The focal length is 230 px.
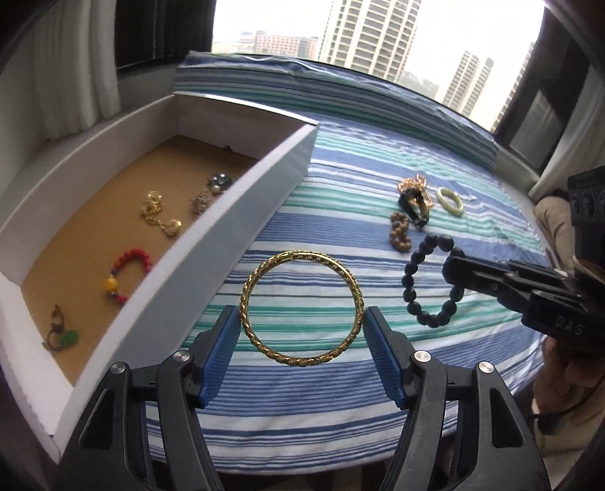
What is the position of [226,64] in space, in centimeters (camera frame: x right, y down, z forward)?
(-21.2, -53.1, 48.4)

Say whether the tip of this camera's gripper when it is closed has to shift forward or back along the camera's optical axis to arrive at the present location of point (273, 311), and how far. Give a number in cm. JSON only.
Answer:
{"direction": "forward", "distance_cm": 11.2}

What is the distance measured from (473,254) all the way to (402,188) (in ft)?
0.648

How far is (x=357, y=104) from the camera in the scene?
578 mm

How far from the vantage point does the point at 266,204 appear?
10.79 inches

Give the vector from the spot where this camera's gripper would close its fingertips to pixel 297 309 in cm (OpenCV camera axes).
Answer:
(-0.4, 3.0, 11.8)

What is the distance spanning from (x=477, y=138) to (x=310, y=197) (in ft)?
2.595

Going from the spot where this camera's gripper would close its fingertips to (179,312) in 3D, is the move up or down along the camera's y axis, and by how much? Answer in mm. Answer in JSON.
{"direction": "down", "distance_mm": 20}

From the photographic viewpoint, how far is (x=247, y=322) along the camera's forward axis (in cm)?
12.2

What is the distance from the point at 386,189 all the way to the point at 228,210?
1.090ft

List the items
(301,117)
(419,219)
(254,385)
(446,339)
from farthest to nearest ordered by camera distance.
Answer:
(419,219)
(301,117)
(446,339)
(254,385)

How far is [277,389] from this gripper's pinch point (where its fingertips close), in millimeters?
119

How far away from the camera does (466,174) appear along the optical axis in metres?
0.591

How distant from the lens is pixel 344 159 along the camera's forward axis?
1.469 ft

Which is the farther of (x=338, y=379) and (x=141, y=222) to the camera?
(x=141, y=222)

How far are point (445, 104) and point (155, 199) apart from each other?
1.046 meters

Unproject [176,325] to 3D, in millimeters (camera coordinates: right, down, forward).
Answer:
(-109, 66, 177)

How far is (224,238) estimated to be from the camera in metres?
0.204

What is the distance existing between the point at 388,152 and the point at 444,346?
1.525ft

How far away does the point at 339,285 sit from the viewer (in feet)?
0.907

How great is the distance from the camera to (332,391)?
0.661 ft

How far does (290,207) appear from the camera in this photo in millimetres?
339

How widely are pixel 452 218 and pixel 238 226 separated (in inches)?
16.94

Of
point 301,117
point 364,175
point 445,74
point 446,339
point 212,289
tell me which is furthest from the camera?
point 445,74

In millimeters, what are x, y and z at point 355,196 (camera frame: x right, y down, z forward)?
(93, -90, 383)

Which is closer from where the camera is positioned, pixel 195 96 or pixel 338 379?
pixel 338 379

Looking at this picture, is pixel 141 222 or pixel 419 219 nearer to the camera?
pixel 141 222
